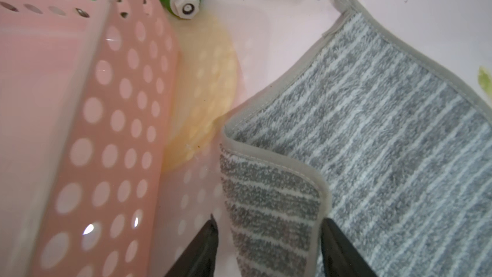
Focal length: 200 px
tool-frame planar fingertip move to the pink perforated plastic basket at (56, 3): left by 0.14 meters, up by 0.09 meters
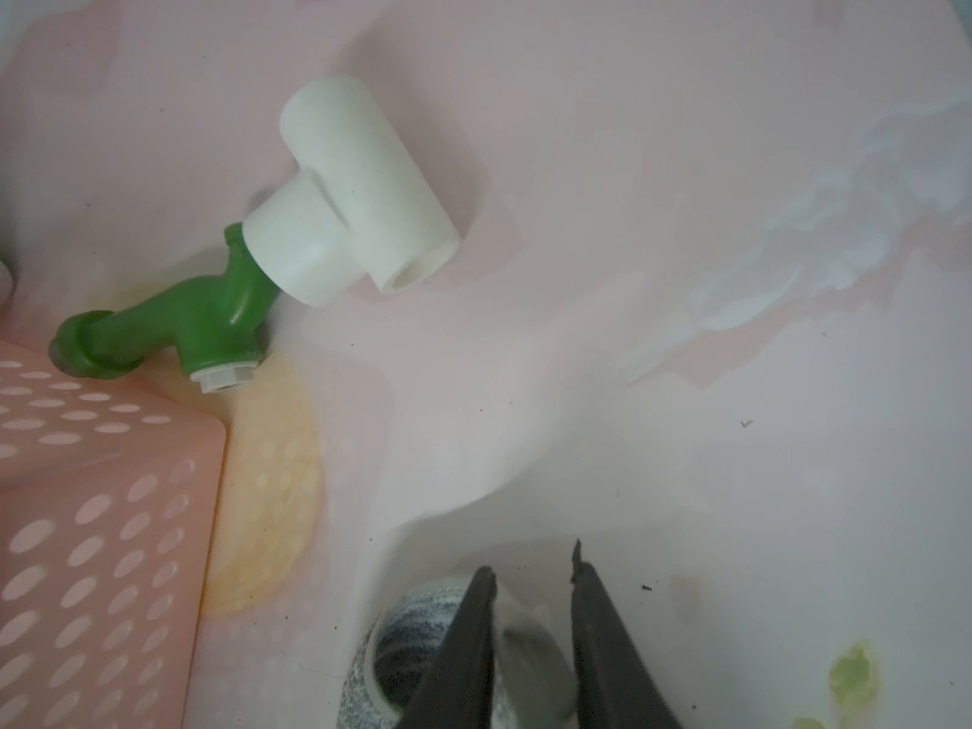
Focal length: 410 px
tool-frame planar fingertip move to the green fitting at (205, 317): left by 0.13 meters, up by 0.03 meters
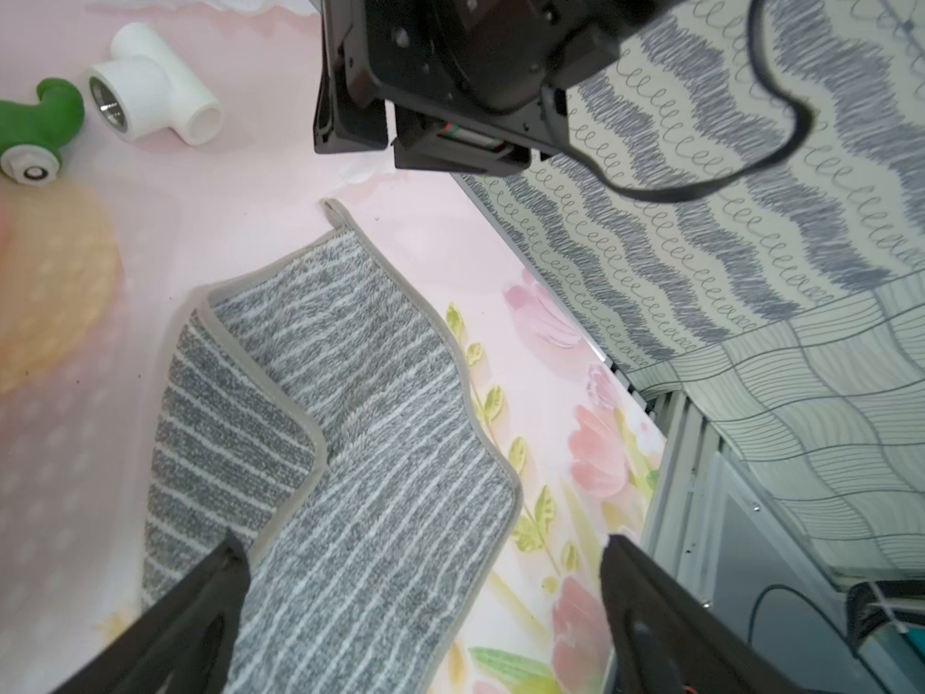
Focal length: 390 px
tool-frame planar fingertip move to the green fitting at (25, 131): left by 0.20 meters, up by 0.09 meters
